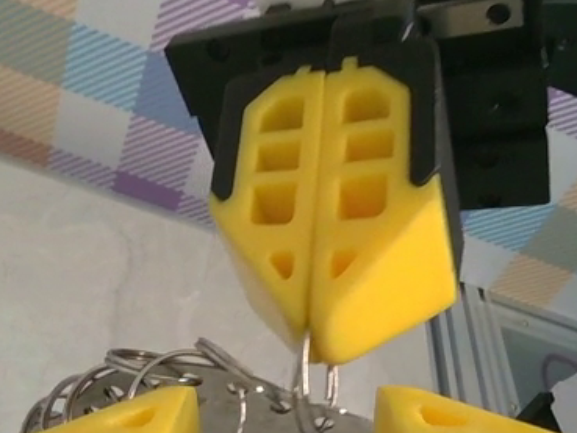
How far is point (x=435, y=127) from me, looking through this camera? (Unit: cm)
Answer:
12.5
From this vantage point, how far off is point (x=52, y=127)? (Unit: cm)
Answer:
75.3
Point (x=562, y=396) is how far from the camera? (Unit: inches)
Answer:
20.7
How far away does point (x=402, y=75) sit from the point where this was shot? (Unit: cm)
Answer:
13.5
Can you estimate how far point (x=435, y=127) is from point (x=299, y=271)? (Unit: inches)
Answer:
1.6
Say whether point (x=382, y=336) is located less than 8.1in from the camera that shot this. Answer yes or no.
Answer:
Yes
